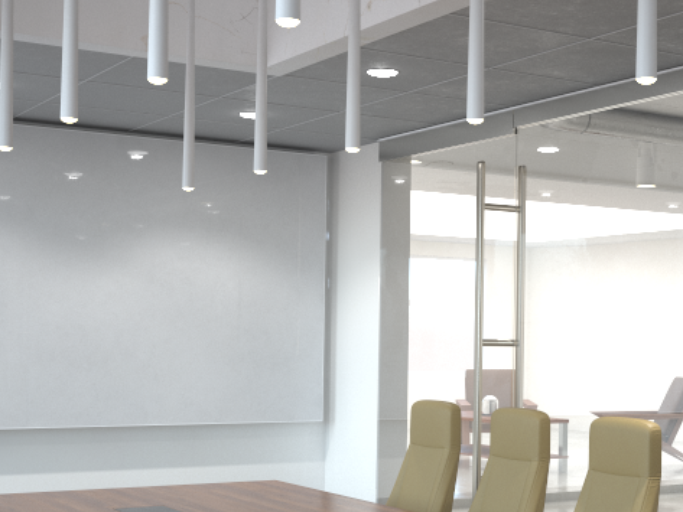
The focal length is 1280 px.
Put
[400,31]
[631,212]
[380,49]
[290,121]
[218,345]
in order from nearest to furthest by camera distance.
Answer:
[400,31], [380,49], [631,212], [290,121], [218,345]

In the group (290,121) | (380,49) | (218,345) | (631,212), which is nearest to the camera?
(380,49)

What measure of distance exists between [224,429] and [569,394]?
3827 mm

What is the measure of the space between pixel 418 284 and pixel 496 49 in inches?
131

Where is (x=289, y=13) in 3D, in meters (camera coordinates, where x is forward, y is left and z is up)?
(3.59, 0.14, 0.67)

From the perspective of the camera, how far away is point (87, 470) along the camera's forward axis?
11.0 m

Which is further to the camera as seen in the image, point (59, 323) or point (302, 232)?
point (302, 232)

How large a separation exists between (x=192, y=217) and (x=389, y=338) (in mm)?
2016

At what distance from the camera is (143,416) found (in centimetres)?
1100

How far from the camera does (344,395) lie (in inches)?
464

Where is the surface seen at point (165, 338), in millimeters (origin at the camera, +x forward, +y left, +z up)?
(11133, 1512, -713)

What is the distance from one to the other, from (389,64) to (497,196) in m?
1.93

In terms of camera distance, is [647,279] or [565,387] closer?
[647,279]

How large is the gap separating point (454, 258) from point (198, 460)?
307 centimetres

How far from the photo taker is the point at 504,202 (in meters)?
9.68

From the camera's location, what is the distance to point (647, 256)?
825cm

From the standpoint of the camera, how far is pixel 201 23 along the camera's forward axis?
818 cm

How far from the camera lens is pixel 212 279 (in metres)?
11.4

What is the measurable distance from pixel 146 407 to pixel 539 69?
15.5ft

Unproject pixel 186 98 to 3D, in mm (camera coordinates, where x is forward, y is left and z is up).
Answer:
(7770, 915, 934)

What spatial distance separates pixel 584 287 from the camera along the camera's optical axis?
881cm

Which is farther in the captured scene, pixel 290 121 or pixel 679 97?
pixel 290 121

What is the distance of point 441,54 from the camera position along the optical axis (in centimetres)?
790
